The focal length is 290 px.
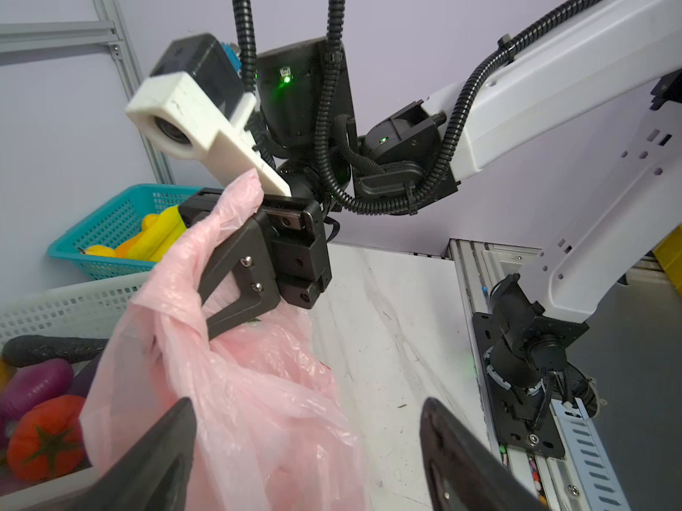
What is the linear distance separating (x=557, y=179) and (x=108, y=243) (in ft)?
2.954

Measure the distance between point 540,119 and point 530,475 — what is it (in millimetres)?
364

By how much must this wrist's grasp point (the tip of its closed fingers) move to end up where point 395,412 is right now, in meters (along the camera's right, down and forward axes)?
(0.082, 0.146, 0.301)

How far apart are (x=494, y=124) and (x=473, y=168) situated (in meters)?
0.030

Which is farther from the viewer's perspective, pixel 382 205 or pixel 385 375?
pixel 385 375

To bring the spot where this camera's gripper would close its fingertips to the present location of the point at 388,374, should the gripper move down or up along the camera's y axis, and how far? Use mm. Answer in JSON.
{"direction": "down", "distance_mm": 114}

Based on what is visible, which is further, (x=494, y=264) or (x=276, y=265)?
(x=494, y=264)

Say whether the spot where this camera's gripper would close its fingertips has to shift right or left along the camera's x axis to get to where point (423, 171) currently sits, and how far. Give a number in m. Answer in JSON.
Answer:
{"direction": "right", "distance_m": 0.070}

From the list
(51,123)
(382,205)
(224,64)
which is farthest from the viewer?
(51,123)

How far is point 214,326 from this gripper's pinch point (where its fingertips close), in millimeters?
96

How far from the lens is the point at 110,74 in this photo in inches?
21.16

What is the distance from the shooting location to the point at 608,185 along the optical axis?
0.283m

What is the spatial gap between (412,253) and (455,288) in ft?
0.572

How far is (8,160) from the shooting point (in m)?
0.394

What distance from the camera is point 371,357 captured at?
0.455 metres

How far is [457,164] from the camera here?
223 millimetres

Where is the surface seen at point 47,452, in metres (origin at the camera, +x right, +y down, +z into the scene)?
(-0.307, 0.194, 0.271)

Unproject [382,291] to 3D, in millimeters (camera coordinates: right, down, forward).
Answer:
(77, 65, 563)

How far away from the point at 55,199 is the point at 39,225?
0.052 m

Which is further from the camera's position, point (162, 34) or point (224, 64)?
point (162, 34)

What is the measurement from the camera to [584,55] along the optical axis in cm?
19.4

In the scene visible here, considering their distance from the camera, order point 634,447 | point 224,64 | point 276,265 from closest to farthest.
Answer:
point 224,64 < point 276,265 < point 634,447

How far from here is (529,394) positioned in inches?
16.49

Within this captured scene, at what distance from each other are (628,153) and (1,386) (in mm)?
722

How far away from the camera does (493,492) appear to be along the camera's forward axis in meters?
0.064

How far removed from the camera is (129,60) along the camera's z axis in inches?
21.61

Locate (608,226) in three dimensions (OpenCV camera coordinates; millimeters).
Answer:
(232, -24, 278)
